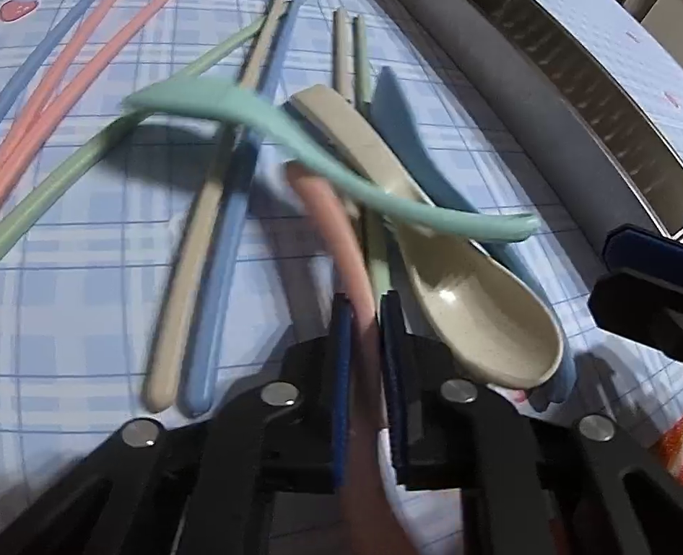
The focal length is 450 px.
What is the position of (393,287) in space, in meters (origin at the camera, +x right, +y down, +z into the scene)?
(0.017, 0.003, 0.147)

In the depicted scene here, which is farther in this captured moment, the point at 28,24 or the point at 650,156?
the point at 650,156

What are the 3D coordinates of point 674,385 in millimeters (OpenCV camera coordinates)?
(162, 62, 172)

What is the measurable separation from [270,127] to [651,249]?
5.08 inches

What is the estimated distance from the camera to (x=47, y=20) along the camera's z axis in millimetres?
159

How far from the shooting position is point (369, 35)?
227mm

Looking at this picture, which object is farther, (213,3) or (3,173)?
(213,3)

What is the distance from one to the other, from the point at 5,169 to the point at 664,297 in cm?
20.4

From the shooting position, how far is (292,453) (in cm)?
7.4

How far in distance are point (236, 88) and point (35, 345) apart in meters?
0.104

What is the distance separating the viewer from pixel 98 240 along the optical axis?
126 mm

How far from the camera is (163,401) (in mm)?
110

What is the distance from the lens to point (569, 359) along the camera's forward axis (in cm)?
14.3

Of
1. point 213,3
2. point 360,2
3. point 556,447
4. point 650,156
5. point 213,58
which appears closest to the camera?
point 556,447

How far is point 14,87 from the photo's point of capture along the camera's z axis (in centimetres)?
13.5

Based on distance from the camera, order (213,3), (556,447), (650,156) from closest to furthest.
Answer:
(556,447), (213,3), (650,156)

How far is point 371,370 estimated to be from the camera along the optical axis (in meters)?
0.120

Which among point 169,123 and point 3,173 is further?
point 169,123

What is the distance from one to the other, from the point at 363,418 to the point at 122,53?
0.585 feet

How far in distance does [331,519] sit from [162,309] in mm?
77

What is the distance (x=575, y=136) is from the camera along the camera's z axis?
0.603ft

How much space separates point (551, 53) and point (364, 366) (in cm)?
26.5

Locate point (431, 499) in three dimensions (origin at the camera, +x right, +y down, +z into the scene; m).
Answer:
(0.026, 0.069, 0.121)
